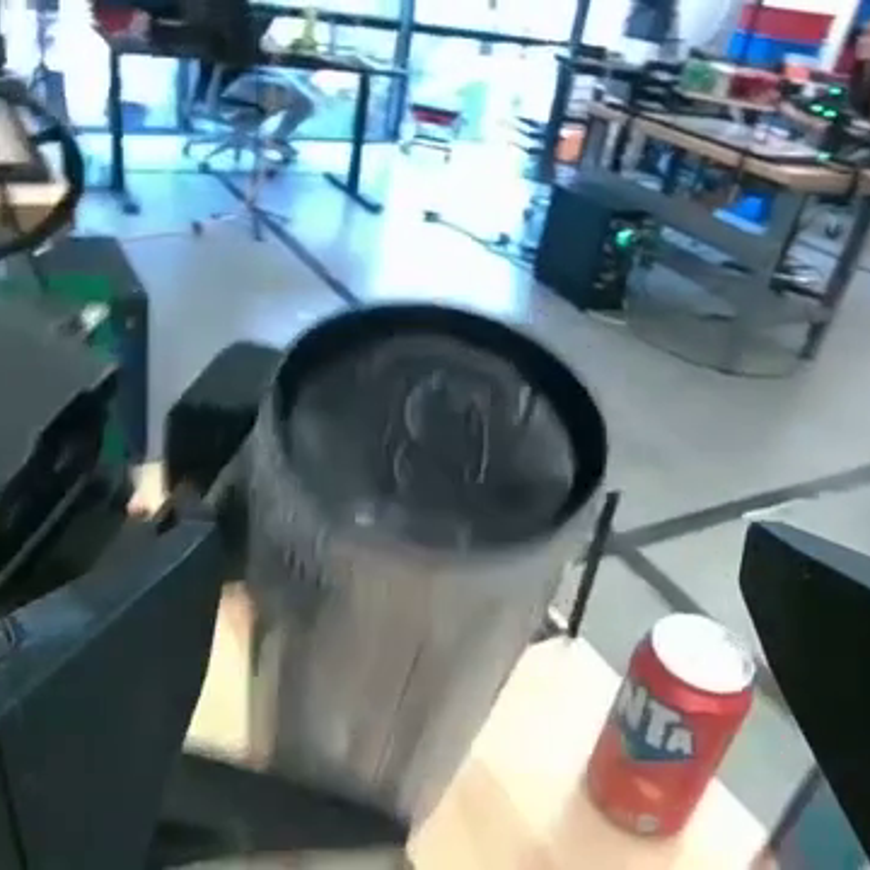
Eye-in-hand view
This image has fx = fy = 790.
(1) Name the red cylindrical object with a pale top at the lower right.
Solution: a soda can
(2) How far is the spot seen at (421, 484) from where the fingertips are in inches? Digits only.
Solution: 0.9
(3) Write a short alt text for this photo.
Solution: A dark-rimmed cylindrical container between black gripper fingers, with a red Fanta can nearby in a bright workshop.
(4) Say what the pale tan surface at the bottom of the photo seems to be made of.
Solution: wood
